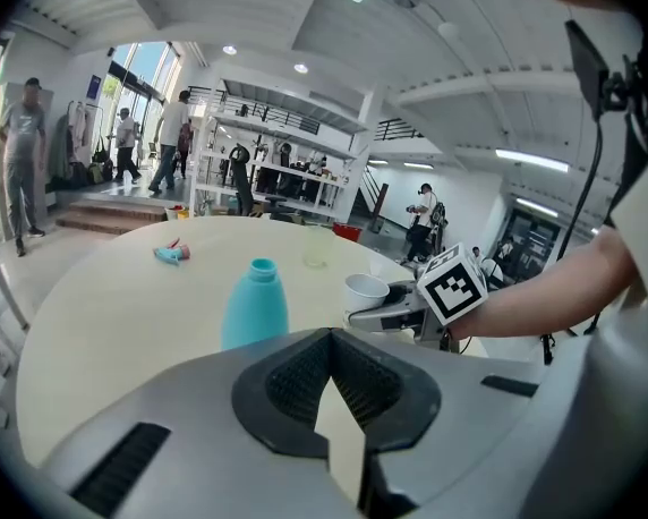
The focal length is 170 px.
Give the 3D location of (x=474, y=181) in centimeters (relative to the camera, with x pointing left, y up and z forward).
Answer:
(-414.5, 208.0, 351.1)

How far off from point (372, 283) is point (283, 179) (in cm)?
273.1

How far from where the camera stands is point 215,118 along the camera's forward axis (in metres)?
1.321

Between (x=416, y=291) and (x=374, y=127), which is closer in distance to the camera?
(x=416, y=291)

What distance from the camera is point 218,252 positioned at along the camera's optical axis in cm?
39.5

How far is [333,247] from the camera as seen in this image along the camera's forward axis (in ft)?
2.183

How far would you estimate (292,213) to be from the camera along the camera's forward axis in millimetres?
1974

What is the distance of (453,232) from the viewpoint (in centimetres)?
413.3

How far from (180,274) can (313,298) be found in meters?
0.272

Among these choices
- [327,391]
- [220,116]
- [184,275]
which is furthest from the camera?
[220,116]

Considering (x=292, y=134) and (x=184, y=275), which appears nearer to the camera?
(x=184, y=275)

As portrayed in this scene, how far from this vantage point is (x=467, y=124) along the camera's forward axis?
190.9cm

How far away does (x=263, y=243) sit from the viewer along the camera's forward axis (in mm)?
519

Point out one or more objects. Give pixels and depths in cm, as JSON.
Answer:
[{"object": "bottle", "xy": [256, 306], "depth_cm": 14.4}]

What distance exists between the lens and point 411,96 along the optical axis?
5.978 ft

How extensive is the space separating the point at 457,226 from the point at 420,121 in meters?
3.048

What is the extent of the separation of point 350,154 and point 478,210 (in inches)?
160.14

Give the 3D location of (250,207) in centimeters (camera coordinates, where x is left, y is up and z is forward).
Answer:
(70.0, 48.6, 151.7)
